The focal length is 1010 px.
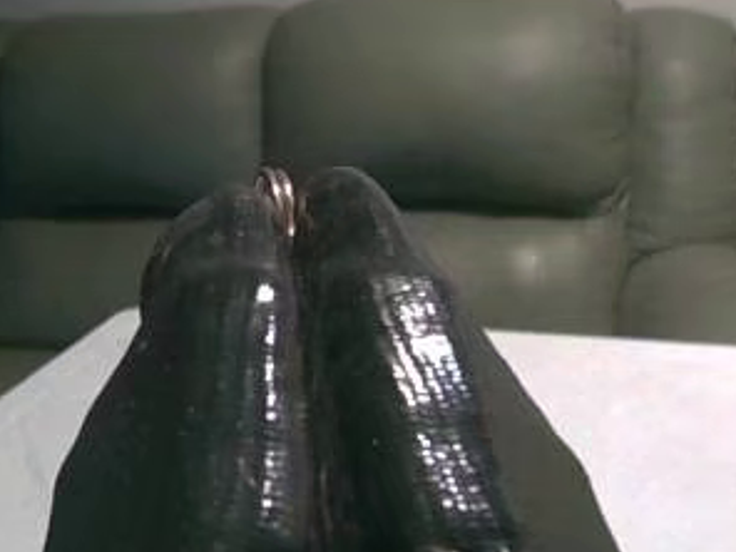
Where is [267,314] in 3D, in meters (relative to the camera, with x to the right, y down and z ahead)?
(-0.007, 0.003, 0.072)

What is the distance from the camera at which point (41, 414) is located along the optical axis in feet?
2.011

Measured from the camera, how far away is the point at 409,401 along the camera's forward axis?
0.068 metres

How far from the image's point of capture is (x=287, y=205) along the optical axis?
0.098 m

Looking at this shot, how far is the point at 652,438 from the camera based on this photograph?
0.588 meters

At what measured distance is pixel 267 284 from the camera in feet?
0.248

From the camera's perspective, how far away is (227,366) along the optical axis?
67 mm

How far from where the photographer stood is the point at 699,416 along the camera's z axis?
2.013ft

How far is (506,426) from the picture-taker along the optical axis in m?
0.069

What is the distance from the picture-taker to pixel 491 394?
0.232ft

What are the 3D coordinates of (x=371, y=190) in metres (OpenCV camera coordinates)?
(0.000, -0.008, 0.097)
